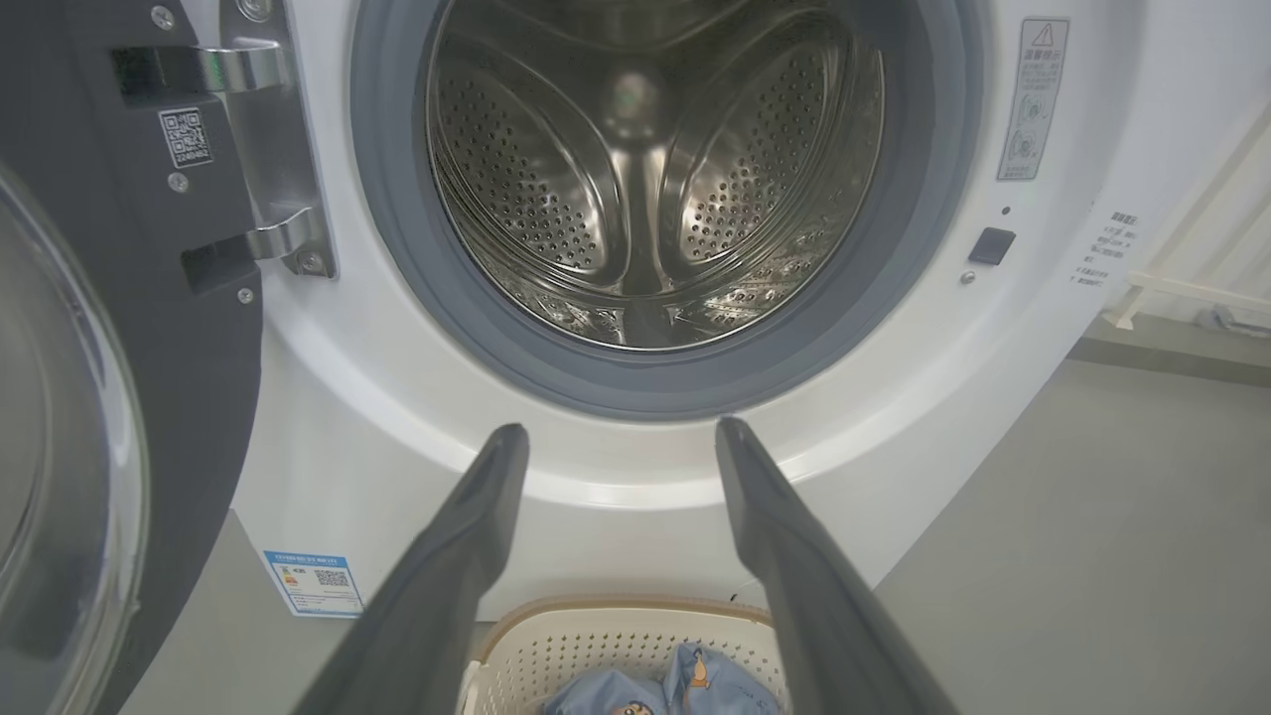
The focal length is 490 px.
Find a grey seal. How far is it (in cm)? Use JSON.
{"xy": [635, 387], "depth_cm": 36.1}
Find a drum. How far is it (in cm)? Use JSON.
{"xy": [645, 179], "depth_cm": 59.6}
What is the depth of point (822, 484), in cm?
39.7
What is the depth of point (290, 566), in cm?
41.7
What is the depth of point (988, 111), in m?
0.254
